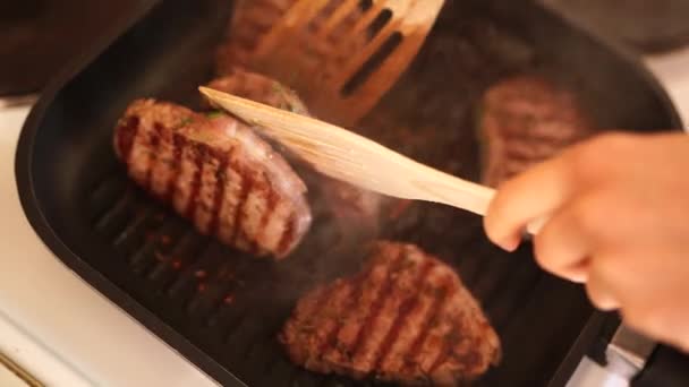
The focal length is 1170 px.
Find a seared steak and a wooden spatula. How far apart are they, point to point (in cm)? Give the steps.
Seared steak: pixel (214, 174), depth ≈ 54.9 cm
Wooden spatula: pixel (356, 155), depth ≈ 50.3 cm
Offset in the image plane ≈ 6.7 cm
Depth offset = 54.9 − 50.3 = 4.6 cm
Total distance = √(offset in the image plane² + depth offset²) = √(6.7² + 4.6²) = 8.1 cm
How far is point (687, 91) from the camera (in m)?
0.619
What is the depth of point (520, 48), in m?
0.628
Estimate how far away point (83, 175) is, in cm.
58.4
